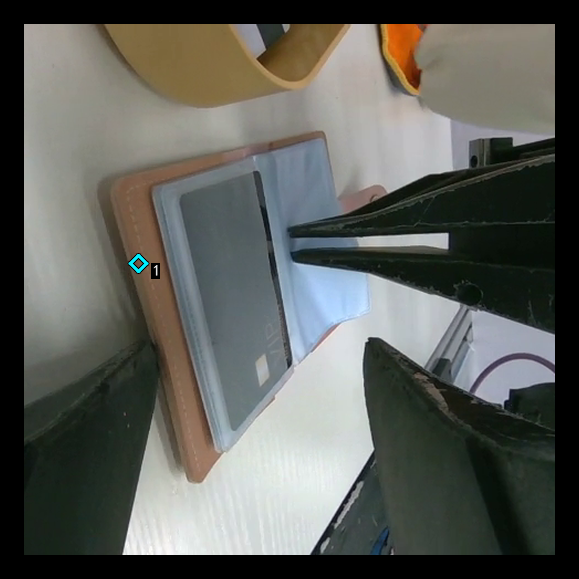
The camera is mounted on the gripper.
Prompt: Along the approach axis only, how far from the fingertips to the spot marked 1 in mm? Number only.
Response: 15

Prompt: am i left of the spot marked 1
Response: no

